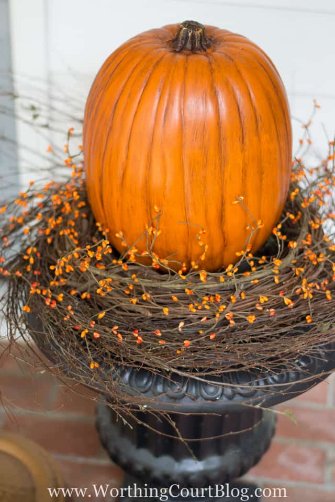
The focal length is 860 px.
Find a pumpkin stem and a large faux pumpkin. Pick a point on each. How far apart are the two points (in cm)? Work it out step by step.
Pumpkin stem: at (191, 37), depth ≈ 111.5 cm
Large faux pumpkin: at (188, 143), depth ≈ 109.6 cm
Offset across the image ≈ 13.9 cm
Depth offset = 111.5 - 109.6 = 1.9 cm
Straight-line distance = √(offset across the image² + depth offset²) = √(13.9² + 1.9²) = 14.0 cm
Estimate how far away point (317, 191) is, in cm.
129.6
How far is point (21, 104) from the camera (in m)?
1.59
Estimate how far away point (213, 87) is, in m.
1.10
